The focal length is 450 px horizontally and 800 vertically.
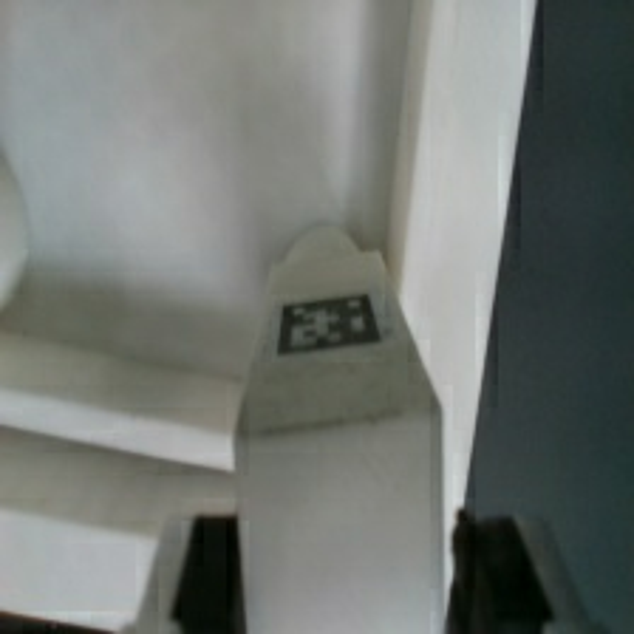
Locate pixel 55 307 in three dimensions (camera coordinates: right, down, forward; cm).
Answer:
(-8.7, -0.1, 14.6)

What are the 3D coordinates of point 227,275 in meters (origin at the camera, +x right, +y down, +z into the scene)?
(-0.031, -0.007, 0.147)

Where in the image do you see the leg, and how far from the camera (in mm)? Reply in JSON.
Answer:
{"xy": [341, 425], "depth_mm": 66}

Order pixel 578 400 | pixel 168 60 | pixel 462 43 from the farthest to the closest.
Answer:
1. pixel 578 400
2. pixel 168 60
3. pixel 462 43

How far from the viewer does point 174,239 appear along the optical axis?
0.145m

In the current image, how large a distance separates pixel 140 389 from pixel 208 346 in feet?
0.074

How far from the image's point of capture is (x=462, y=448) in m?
0.132

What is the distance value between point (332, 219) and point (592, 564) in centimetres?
12.8

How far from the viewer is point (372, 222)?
0.147 m

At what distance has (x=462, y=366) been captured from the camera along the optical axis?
128 mm

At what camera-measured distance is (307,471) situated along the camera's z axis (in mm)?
67

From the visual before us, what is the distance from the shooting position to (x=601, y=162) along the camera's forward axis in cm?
15.1

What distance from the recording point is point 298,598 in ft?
0.230

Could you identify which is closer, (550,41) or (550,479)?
(550,41)

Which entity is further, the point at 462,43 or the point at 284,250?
the point at 284,250

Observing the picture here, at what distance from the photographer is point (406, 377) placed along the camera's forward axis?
0.246 ft

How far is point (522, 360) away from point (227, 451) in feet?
0.344

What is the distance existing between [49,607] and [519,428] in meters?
0.160
